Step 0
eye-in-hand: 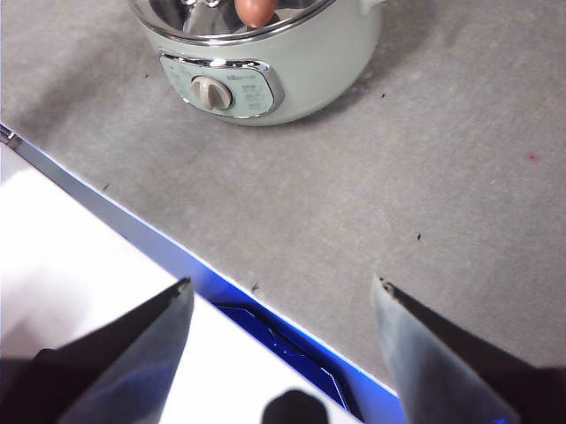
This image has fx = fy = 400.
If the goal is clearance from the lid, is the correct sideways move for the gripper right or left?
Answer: right
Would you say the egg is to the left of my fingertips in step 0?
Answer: yes
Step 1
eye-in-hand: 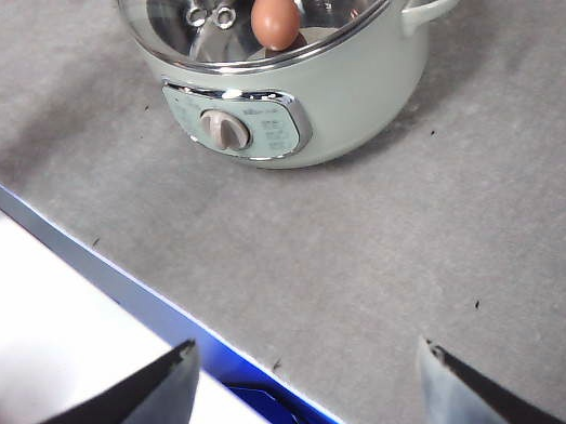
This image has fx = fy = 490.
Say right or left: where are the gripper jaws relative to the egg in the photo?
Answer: right
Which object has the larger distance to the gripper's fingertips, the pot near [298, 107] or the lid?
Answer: the lid
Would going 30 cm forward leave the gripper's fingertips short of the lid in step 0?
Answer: yes
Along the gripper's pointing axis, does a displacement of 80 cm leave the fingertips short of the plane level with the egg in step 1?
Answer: no
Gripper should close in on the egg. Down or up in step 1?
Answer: up
